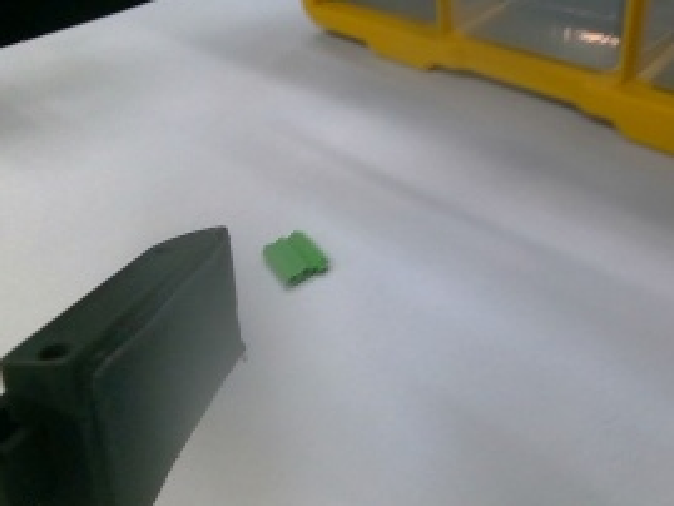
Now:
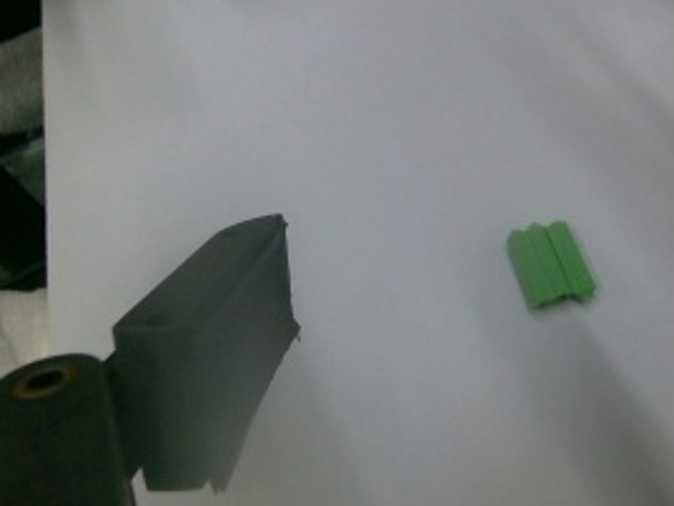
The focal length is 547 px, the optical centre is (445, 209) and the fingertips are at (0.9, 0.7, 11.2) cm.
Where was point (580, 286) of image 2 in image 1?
[316, 262]
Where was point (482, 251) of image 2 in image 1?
[247, 266]
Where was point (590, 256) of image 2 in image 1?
[321, 244]
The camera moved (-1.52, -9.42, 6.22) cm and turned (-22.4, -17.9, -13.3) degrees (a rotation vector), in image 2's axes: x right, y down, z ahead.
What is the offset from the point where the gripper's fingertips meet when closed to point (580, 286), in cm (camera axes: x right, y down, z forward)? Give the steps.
Same point in image 1: (316, 262)
Lens distortion: small
Without the rotation = (316, 262) rotated by (22.4, 17.9, 13.3) degrees = (505, 33)
Parallax in y = 33 - 286 = -253 px
Pixels from centre = 33 - 209 = -176 px
Depth = (focal length · move down - pixels from centre · move ahead) / parallax = (547 · (-9.42) - (-176) · 6.22) / (-253) = (-5152.74 - (-1094.72)) / (-253) = -4058.02 / (-253) = 16.0 cm
Right of the camera = (x - centre x) · depth / focal length = (580 - 445) · 16.0 / 547 = 3.9 cm
Down from the camera = (y - centre y) · depth / focal length = (286 - 209) · 16.0 / 547 = 2.3 cm
Offset = (right, down, depth) - fingertips = (3.9, 2.3, 16.0) - (0.9, 0.7, 11.2) = (3.0, 1.6, 4.8) cm
Between the fingers? no
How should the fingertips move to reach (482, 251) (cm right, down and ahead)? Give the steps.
Same point in image 1: (247, 266)
Lens distortion: small
Without the rotation = (247, 266) rotated by (22.4, 17.9, 13.3) degrees = (439, 23)
Parallax in y = 23 - 251 = -228 px
Pixels from centre = 23 - 209 = -186 px
Depth = (focal length · move down - pixels from centre · move ahead) / parallax = (547 · (-9.42) - (-186) · 6.22) / (-228) = (-5152.74 - (-1156.92)) / (-228) = -3995.82 / (-228) = 17.5 cm
Right of the camera = (x - centre x) · depth / focal length = (482 - 445) · 17.5 / 547 = 1.2 cm
Down from the camera = (y - centre y) · depth / focal length = (251 - 209) · 17.5 / 547 = 1.3 cm
Offset = (right, down, depth) - fingertips = (1.2, 1.3, 17.5) - (0.9, 0.7, 11.2) = (0.3, 0.6, 6.3) cm
Between the fingers? no
